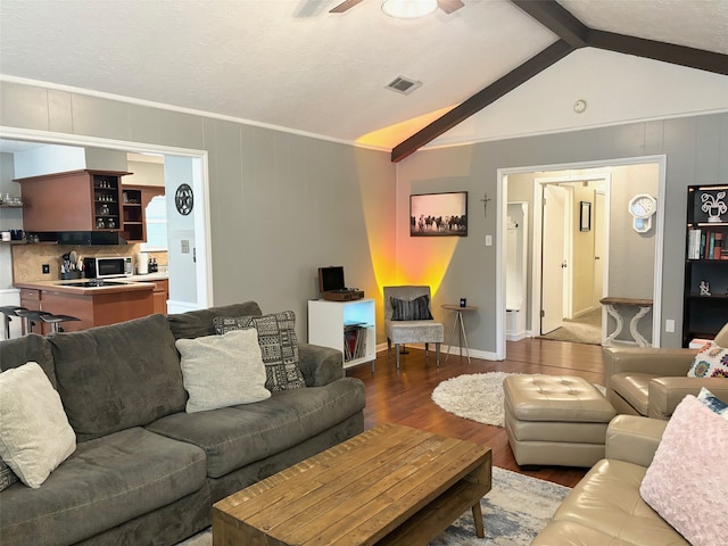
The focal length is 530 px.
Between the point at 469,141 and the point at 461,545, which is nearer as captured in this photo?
the point at 461,545

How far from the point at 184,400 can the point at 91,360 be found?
56 cm

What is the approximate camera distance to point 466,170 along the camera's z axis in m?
6.02

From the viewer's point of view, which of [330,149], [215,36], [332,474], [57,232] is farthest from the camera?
[57,232]

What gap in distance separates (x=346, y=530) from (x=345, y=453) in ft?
2.08

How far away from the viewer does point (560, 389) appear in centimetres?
338

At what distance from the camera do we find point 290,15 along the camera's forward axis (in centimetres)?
337

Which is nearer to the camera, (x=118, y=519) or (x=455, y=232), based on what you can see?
(x=118, y=519)

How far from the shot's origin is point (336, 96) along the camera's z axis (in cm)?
474

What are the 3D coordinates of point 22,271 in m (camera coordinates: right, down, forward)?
(-4.62, -0.02, 7.22)

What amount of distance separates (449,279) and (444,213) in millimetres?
773

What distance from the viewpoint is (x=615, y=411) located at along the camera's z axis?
3.27 m

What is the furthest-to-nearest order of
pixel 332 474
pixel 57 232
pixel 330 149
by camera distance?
pixel 57 232, pixel 330 149, pixel 332 474

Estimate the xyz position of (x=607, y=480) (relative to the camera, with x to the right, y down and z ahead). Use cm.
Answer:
(95, 81, 208)

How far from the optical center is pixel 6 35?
115 inches

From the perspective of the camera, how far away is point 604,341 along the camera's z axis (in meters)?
6.69

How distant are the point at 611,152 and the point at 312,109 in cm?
283

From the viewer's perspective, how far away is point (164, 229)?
8984 millimetres

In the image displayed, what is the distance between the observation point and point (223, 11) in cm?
318

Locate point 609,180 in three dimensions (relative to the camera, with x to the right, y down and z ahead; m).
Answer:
(3.14, -1.19, 6.83)

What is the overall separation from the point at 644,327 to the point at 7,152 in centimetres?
879

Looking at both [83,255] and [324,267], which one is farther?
[83,255]

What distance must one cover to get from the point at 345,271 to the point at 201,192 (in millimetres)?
1979
